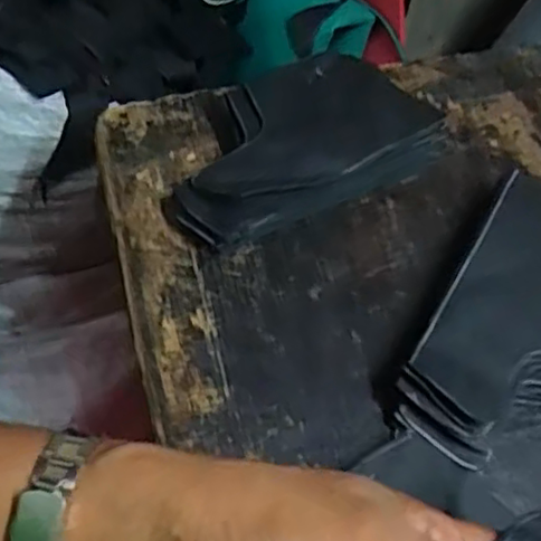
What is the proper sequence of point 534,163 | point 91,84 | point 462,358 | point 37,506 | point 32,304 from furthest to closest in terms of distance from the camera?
point 32,304 > point 91,84 > point 534,163 > point 462,358 > point 37,506

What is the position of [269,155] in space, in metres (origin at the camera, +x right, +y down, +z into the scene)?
(0.000, -0.057, 0.366)

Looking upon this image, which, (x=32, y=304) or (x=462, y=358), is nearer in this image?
(x=462, y=358)

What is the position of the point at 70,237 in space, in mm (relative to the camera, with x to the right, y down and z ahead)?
(-174, -29, 648)

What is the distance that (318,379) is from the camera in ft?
1.11

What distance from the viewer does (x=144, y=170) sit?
1.283 ft

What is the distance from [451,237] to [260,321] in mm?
111

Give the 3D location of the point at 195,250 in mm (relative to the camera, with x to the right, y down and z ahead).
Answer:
(-37, -10, 367)

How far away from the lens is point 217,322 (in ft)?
1.15

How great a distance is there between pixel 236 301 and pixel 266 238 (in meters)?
0.04

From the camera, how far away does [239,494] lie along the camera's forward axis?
226mm

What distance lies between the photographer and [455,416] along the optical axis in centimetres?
30.7

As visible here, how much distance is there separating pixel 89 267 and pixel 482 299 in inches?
18.18

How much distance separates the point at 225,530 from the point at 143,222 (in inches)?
7.35

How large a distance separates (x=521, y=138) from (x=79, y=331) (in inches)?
19.67

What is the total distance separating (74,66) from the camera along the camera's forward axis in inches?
20.56

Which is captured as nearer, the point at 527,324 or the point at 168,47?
the point at 527,324

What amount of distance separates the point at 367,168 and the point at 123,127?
0.14 metres

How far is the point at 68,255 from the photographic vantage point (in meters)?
0.68

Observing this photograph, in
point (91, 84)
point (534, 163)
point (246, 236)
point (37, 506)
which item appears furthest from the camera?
point (91, 84)

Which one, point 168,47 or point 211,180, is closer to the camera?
point 211,180

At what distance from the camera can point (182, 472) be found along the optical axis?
0.780ft

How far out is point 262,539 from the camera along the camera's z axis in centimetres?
22.2
